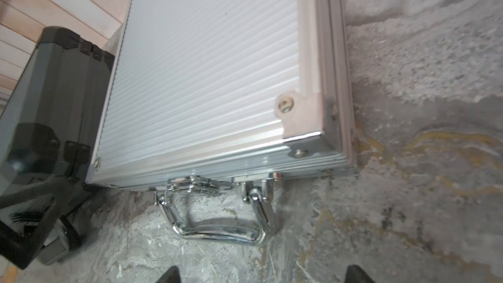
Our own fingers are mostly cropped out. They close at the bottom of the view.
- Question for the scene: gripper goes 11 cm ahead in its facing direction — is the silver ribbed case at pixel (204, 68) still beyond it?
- Nope
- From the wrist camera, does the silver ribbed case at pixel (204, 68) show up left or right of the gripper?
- Left
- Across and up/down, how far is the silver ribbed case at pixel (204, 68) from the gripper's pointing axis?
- Left by 3.9 cm, up by 7.5 cm
